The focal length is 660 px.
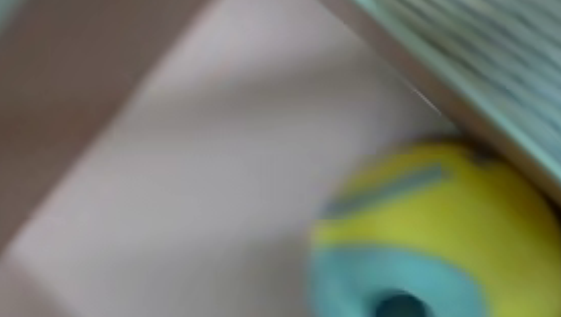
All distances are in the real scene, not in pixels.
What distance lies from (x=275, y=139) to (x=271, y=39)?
0.028 metres

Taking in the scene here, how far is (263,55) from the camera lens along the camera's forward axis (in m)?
0.191

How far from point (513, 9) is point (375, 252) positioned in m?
0.085

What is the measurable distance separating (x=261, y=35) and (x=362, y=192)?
0.071 metres

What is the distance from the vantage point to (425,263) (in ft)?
0.418

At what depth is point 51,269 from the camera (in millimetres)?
208

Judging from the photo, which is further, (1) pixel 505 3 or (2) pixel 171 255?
(2) pixel 171 255

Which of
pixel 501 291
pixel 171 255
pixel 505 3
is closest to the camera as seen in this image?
pixel 501 291

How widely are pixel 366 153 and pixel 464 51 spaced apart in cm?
3.7

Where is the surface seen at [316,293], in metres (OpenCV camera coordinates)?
(0.007, 0.029, 0.139)

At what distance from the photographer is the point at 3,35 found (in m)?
0.128

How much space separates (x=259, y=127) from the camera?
0.192 meters

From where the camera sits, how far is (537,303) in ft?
0.424

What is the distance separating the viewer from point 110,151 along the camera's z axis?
20.2 centimetres

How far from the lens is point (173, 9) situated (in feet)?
0.586

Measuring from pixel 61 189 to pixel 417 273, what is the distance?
12.5 centimetres

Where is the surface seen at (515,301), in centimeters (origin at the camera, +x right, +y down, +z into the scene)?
(4.5, 2.7, 12.7)

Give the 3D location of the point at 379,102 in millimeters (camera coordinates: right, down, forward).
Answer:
(27, -15, 185)

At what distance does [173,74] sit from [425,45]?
0.073 meters

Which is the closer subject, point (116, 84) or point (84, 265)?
point (116, 84)

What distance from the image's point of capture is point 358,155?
186 mm

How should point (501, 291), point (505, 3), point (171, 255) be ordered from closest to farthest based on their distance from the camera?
point (501, 291)
point (505, 3)
point (171, 255)

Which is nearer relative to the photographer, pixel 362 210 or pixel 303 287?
pixel 362 210
